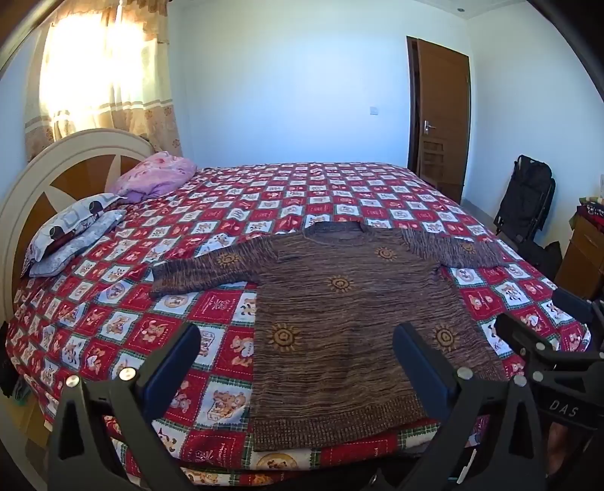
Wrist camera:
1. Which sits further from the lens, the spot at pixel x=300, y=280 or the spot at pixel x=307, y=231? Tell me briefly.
The spot at pixel x=307, y=231, by depth.
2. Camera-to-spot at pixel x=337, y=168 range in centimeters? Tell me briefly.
137.4 cm.
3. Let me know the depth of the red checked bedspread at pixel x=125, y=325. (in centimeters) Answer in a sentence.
The red checked bedspread at pixel x=125, y=325 sits about 34.4 cm away.
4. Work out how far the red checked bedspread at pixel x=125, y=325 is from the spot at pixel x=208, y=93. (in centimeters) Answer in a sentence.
It comes to 257.8 cm.
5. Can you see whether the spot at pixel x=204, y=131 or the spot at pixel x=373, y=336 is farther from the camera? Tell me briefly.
Probably the spot at pixel x=204, y=131.
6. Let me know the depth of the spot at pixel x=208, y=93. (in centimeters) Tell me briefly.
193.3 cm.
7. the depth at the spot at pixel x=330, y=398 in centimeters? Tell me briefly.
Around 26.5 cm.
